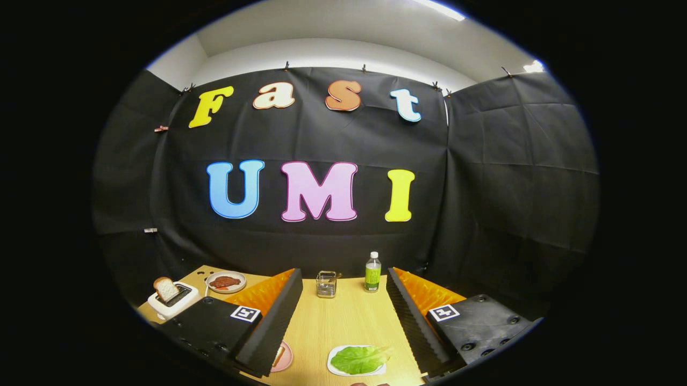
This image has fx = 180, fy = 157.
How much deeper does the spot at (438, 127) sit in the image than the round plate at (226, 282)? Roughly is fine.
Approx. 37 cm
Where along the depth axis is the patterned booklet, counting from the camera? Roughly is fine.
Not in view
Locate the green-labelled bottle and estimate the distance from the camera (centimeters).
(372, 273), 61 cm
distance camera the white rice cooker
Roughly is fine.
Not in the image
